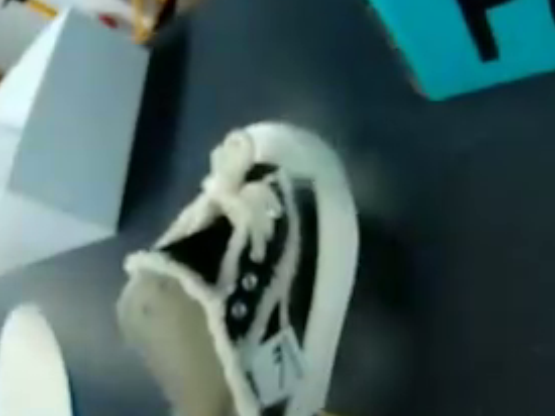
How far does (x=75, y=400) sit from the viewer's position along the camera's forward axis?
0.39 m

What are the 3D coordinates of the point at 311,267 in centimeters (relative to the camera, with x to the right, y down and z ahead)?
(2.1, 3.4, 25.2)

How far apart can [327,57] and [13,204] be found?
0.34 m

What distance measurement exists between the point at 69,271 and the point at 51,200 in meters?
0.13

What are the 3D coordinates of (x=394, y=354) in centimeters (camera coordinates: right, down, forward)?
(7.3, 8.2, 23.8)

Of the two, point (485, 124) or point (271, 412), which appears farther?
point (485, 124)

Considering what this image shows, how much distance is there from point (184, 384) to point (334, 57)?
28.7 cm

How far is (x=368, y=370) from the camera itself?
24.3 centimetres

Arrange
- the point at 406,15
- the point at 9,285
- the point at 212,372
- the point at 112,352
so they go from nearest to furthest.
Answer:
1. the point at 406,15
2. the point at 212,372
3. the point at 112,352
4. the point at 9,285

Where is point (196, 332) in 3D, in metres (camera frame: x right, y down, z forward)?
(-0.048, 0.076, 0.252)

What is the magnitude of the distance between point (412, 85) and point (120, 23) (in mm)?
2278

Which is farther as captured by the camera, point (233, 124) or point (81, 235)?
point (81, 235)

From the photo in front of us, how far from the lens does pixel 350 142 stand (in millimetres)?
317

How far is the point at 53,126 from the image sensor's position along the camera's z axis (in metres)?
0.42

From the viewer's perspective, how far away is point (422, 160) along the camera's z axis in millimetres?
276

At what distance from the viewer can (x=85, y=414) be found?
371 mm

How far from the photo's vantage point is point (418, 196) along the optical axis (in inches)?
10.60

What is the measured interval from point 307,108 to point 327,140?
4.1cm

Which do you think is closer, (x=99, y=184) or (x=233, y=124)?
(x=233, y=124)

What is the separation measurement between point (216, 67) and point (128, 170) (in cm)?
16.4

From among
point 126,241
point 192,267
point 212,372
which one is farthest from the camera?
point 126,241

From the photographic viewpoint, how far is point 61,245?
1.619 ft

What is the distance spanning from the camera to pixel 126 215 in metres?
0.46
